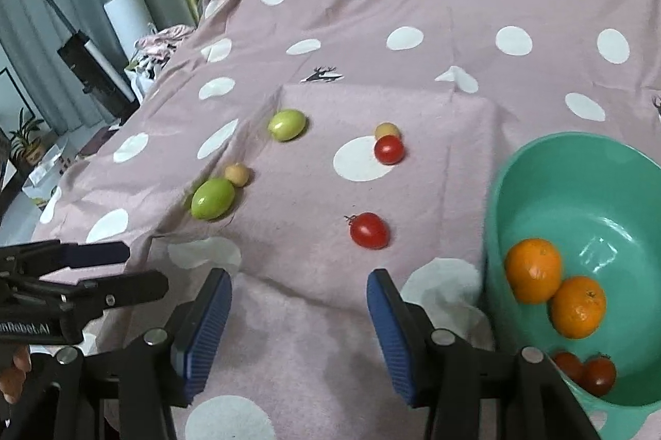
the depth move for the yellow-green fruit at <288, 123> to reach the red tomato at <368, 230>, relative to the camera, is closer
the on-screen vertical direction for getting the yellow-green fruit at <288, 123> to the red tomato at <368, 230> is down
